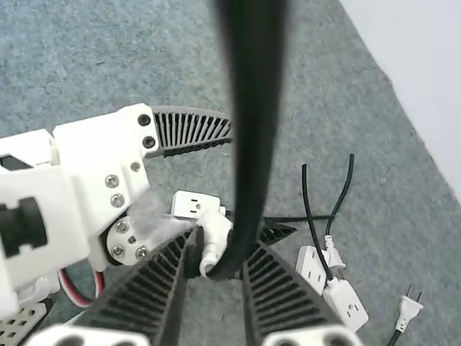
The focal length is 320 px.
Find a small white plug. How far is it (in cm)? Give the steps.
Location: (410, 308)
Edges: (399, 303), (416, 316)
Size in the image = √((416 − 399)² + (316 − 303)²) = 21 px
True size ≈ 2.4 cm
Depth = focal length × true size / size in the image = 320 × 2.4 / 21 = 36.6 cm
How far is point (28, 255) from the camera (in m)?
0.100
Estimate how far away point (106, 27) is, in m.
0.395
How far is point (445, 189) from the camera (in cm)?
43.3
